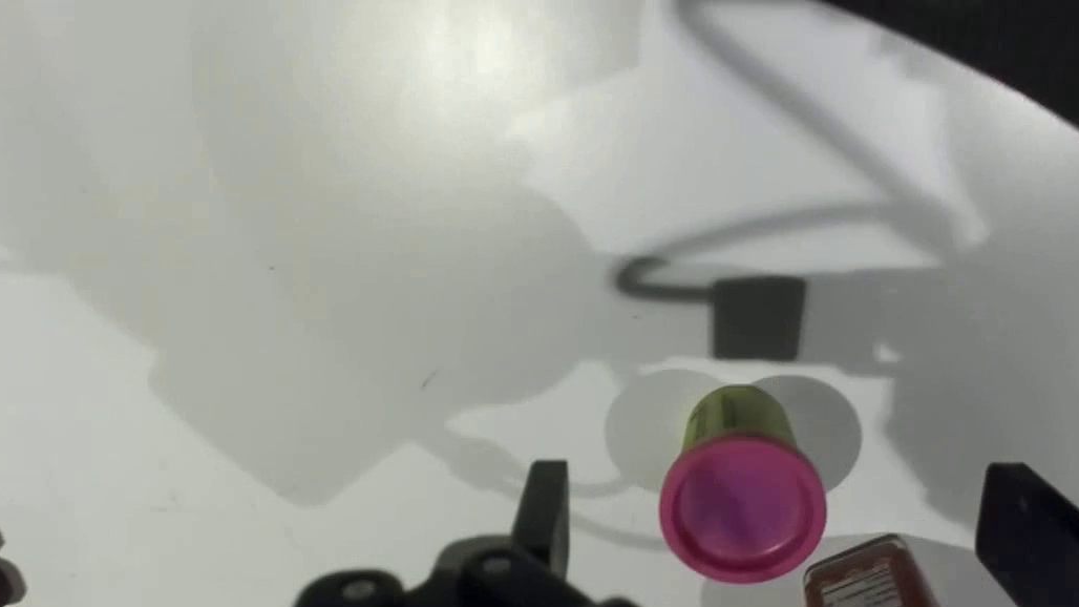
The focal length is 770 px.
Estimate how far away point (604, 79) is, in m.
0.24
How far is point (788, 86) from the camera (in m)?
0.23
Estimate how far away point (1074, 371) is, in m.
0.26
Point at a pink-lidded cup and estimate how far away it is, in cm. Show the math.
Pixel: (743, 508)
Edges: (691, 414), (780, 577)
Apparent span = sqrt((780 - 691)^2 + (577 - 414)^2) = 186 px
True span: about 6.0 cm
Distance = focal length * true span / apparent span = 770 * 6.0 / 186 = 24.8 cm
